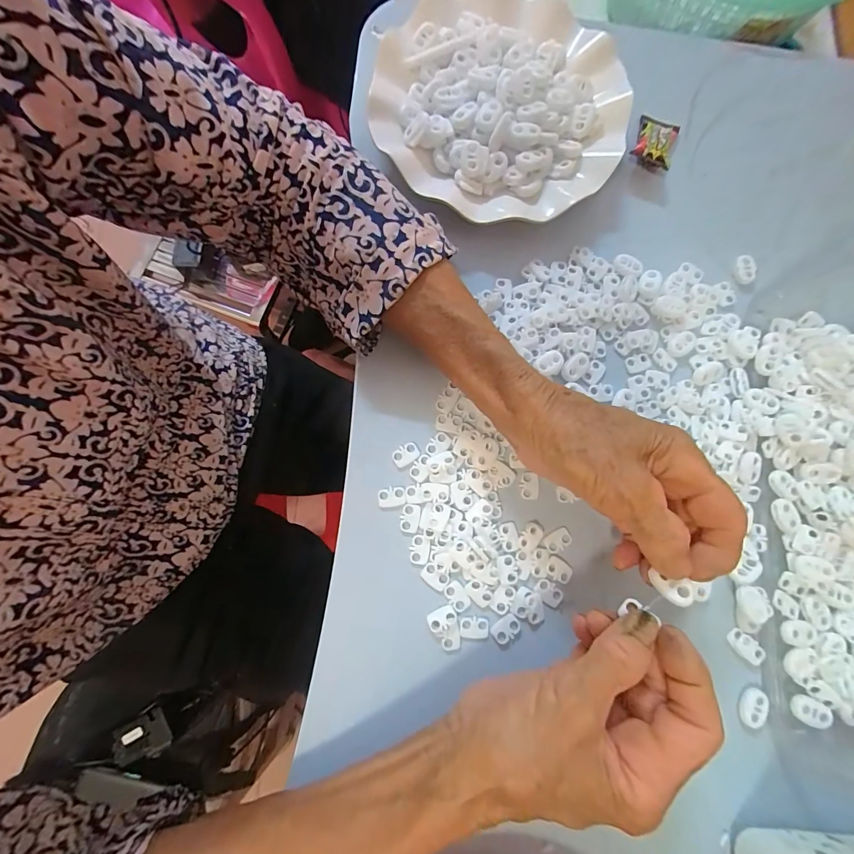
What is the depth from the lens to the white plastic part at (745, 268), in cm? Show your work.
Edge pixels: (745, 254), (745, 286)
Actual size across the line of sight ≈ 2.4 cm
Size in the image = 286 - 254 = 32 px
Focal length ≈ 390 px
Distance from the camera = focal length × actual size / size in the image = 390 × 2.4 / 32 = 29.2 cm
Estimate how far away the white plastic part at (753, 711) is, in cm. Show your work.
Edge pixels: (753, 686), (753, 730)
Actual size across the line of sight ≈ 2.7 cm
Size in the image = 730 - 686 = 44 px
Distance from the camera = focal length × actual size / size in the image = 390 × 2.7 / 44 = 23.9 cm
